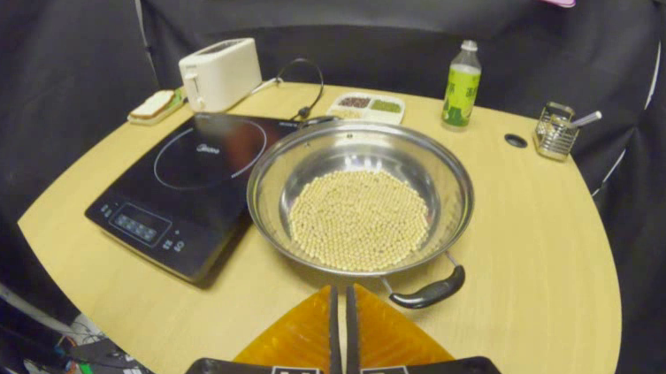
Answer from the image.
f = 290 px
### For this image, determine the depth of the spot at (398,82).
0.759 metres.

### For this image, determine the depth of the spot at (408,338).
0.095 metres.

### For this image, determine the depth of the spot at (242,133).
0.470 metres.

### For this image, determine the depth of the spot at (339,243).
0.348 metres.

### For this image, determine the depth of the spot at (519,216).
0.367 metres.

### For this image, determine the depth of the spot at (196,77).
0.550 metres.

